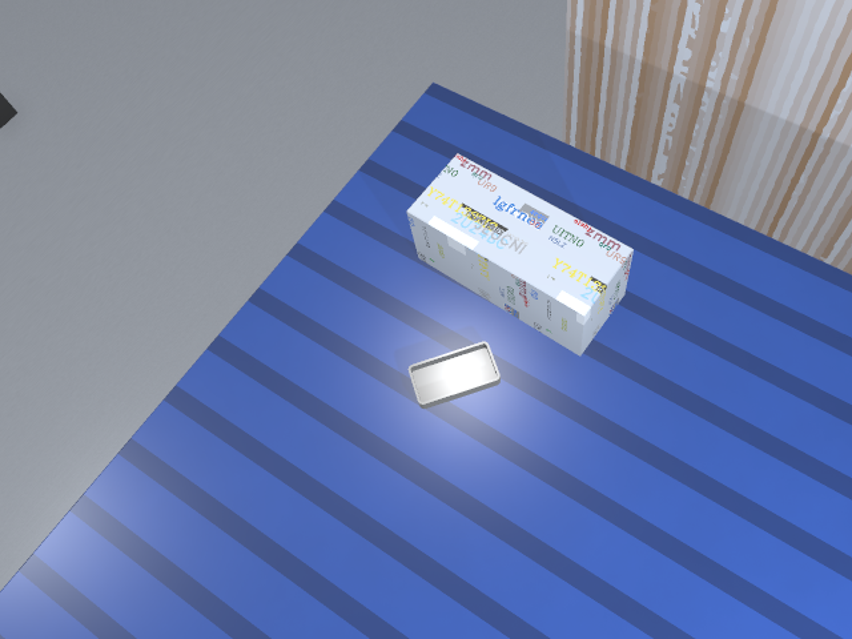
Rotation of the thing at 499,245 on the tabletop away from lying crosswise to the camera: 38 degrees
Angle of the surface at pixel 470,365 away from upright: 90 degrees
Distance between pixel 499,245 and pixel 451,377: 4 inches
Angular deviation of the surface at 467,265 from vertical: 0 degrees
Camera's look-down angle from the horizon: 62 degrees
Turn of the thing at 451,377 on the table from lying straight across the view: 16 degrees
